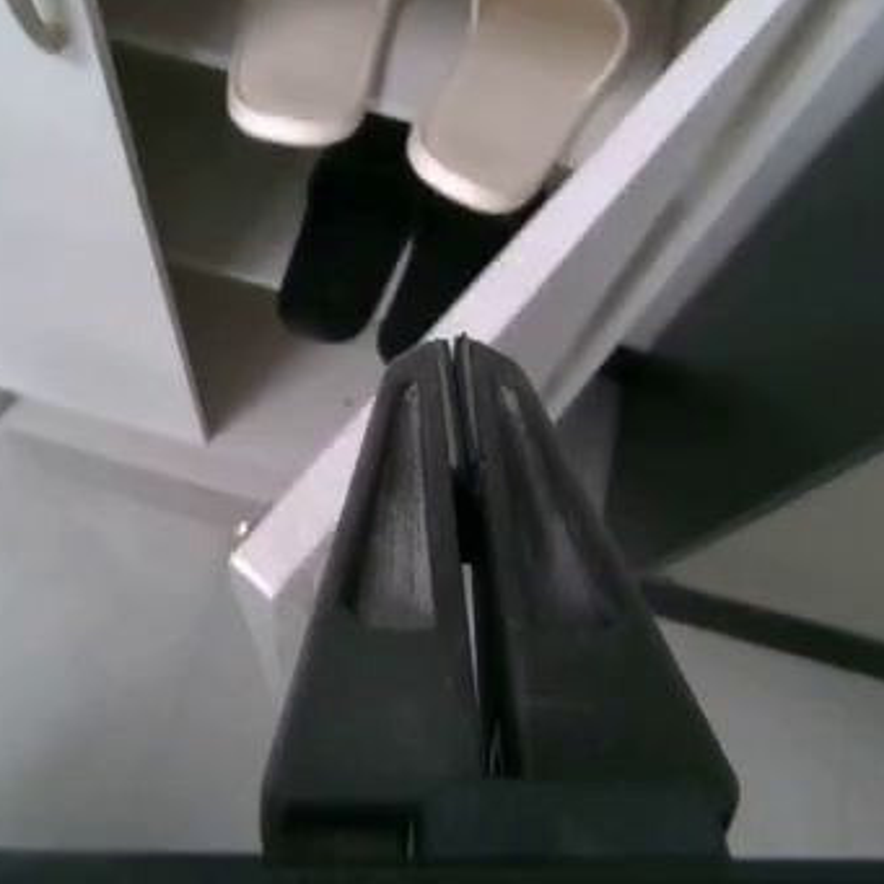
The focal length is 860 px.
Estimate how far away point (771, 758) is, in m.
1.009
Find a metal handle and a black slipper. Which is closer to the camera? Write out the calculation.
Metal handle: pixel (47, 32), depth: about 40.1 cm
Black slipper: pixel (364, 185), depth: about 72.0 cm
Depths: 40.1 < 72.0
Answer: metal handle
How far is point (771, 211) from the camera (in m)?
0.794
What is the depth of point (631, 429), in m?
1.048
